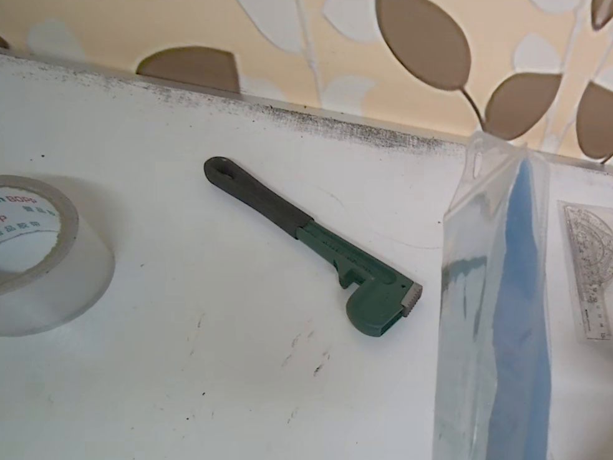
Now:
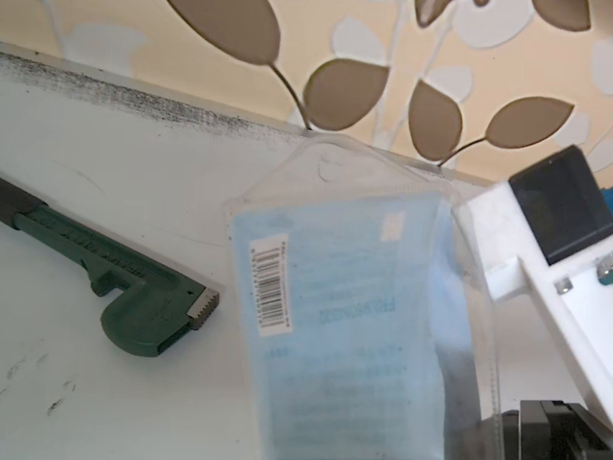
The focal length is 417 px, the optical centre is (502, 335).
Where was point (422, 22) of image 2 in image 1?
[597, 25]
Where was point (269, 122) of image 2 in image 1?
[457, 139]
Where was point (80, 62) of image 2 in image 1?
[330, 109]
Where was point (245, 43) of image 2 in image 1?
[443, 73]
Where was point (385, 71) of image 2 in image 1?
[558, 78]
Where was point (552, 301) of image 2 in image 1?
moved
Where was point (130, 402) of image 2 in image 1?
[362, 371]
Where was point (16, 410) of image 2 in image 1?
[297, 370]
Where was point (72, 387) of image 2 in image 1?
[328, 356]
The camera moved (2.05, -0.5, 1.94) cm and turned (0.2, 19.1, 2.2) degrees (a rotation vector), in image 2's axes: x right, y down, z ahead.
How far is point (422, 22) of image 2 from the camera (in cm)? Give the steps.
In image 1: (597, 25)
Lens distortion: small, but non-square pixels can throw off triangulation
Estimated depth ≈ 41.1 cm
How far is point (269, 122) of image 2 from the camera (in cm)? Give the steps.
In image 1: (457, 139)
Lens distortion: small, but non-square pixels can throw off triangulation
Estimated depth ≈ 43.3 cm
